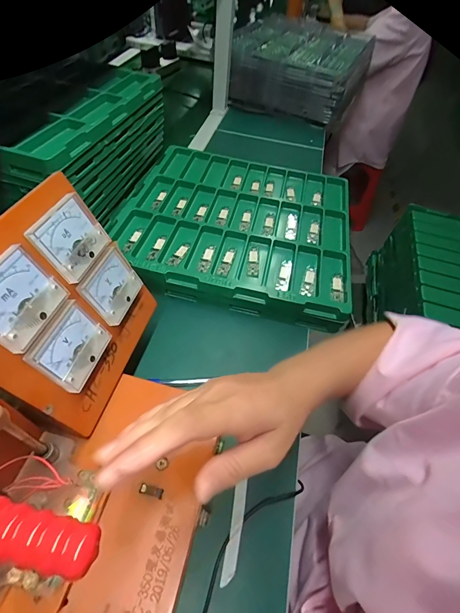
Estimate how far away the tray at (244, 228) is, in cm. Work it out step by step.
Edges: (106, 226), (351, 282)
True size ≈ 46.8 cm
Size in the image = √((351 − 106)² + (282 − 226)²) = 251 px
Focal length ≈ 310 px
Depth = focal length × true size / size in the image = 310 × 46.8 / 251 = 57.8 cm
